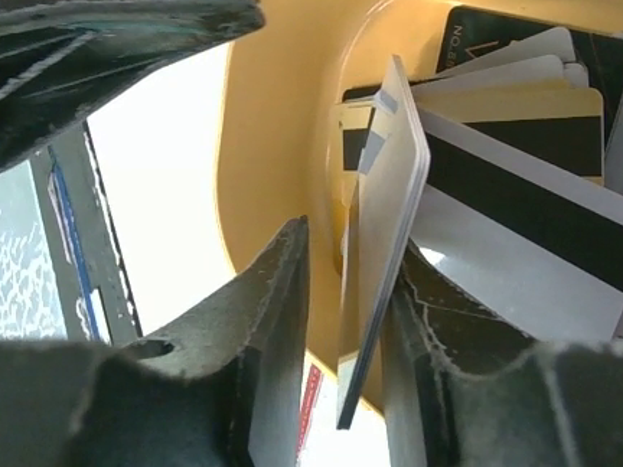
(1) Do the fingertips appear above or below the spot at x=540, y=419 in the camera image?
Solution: Above.
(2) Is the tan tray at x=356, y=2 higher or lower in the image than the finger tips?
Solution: Higher.
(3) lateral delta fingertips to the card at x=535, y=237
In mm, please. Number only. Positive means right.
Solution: +44
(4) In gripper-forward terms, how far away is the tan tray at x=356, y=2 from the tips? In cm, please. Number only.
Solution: 6.8
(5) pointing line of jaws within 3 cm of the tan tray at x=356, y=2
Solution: Yes.
